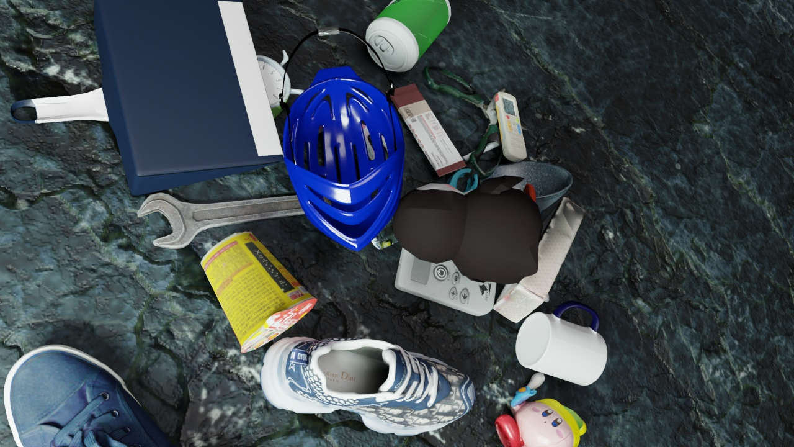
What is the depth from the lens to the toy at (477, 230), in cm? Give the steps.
Edge pixels: (392, 226), (542, 226)
Physical span across the view ≈ 19.4 cm
Apparent span = 542 - 392 = 150 px
Focal length ≈ 570 px
Depth = focal length * physical span / apparent span = 570 * 19.4 / 150 = 73.7 cm
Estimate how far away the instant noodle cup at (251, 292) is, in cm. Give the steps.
Edge pixels: (222, 240), (284, 331)
Physical span across the view ≈ 12.7 cm
Apparent span = sqrt((284 - 222)^2 + (331 - 240)^2) = 110 px
Depth = focal length * physical span / apparent span = 570 * 12.7 / 110 = 65.8 cm
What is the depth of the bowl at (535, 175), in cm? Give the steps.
Edge pixels: (500, 165), (555, 202)
Physical span across the view ≈ 10.1 cm
Apparent span = sqrt((555 - 500)^2 + (202 - 165)^2) = 66 px
Depth = focal length * physical span / apparent span = 570 * 10.1 / 66 = 87.2 cm
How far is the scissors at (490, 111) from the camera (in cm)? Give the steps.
Edge pixels: (428, 66), (485, 177)
Physical span across the view ≈ 19.9 cm
Apparent span = sqrt((485 - 428)^2 + (177 - 66)^2) = 125 px
Depth = focal length * physical span / apparent span = 570 * 19.9 / 125 = 90.7 cm
